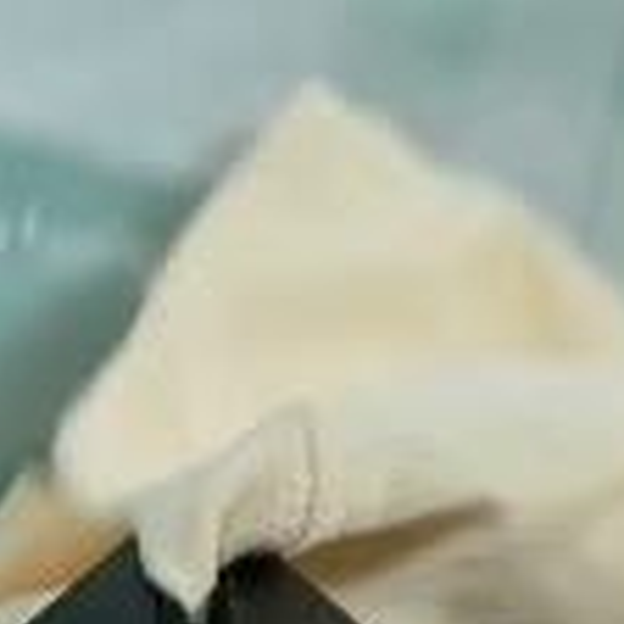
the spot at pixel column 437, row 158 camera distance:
0.327 m
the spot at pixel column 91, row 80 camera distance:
0.287 m
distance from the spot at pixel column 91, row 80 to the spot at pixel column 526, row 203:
0.115 m
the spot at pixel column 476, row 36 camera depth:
0.330 m
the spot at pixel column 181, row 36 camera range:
0.296 m
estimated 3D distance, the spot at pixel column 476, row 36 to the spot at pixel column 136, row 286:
0.105 m
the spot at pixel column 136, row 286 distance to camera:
0.293 m
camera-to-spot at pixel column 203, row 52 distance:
0.298 m
